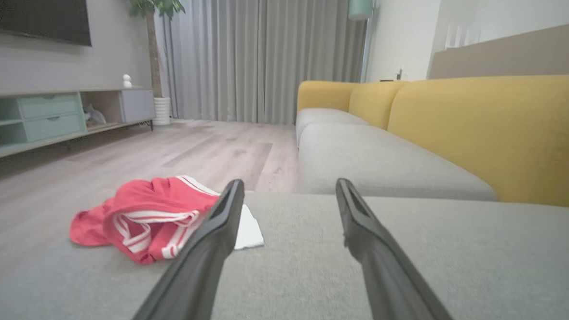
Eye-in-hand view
| lens-to-point at <400, 54> distance | 2.21 metres. |
| dist the point at <89, 67> to the point at <400, 54> | 2.97 metres. |
| depth of the point at <290, 61> | 3.52 metres. |
| estimated depth of the point at <469, 43> | 1.65 metres. |
| estimated 3D distance, the point at <290, 61> to the point at <469, 43> | 2.33 metres. |
| measured depth of the point at <50, 274> | 0.26 metres. |
